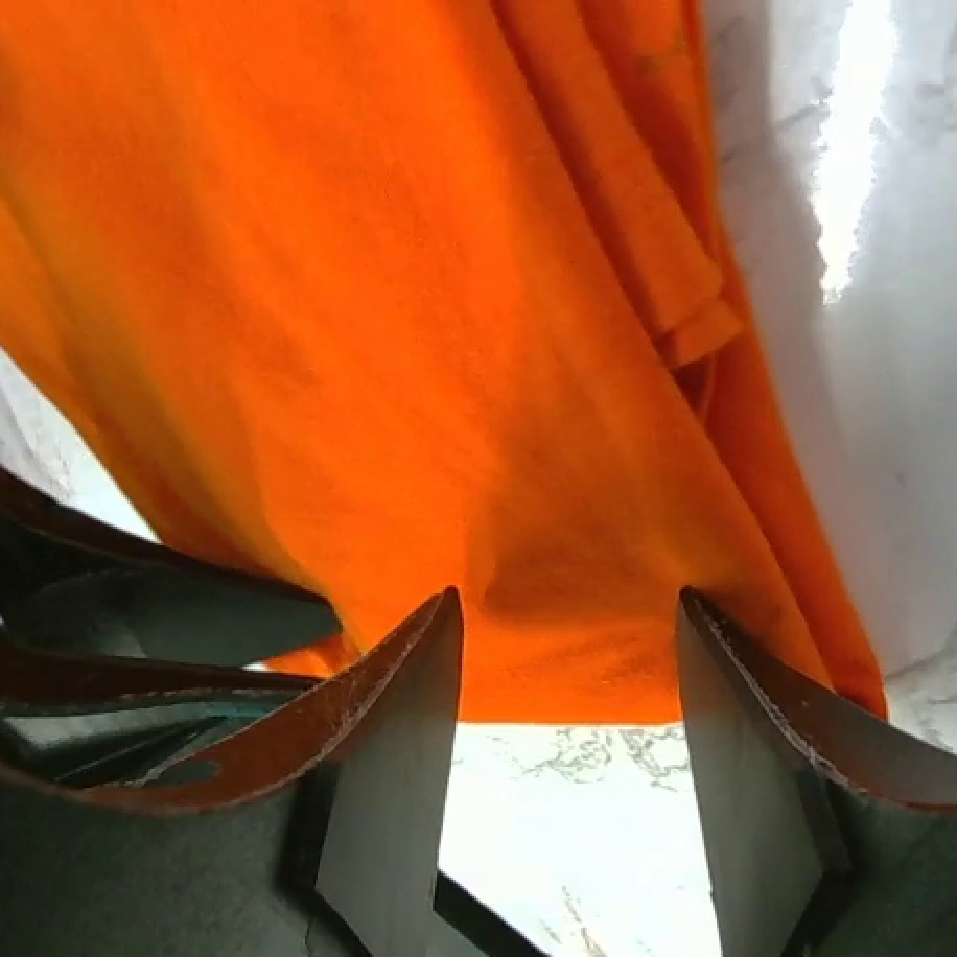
forward gap from fingertips along the gripper's axis to the orange cloth located at column 368, row 281:
47 mm
left or right from the gripper to the orange cloth located at column 368, row 281:
Left
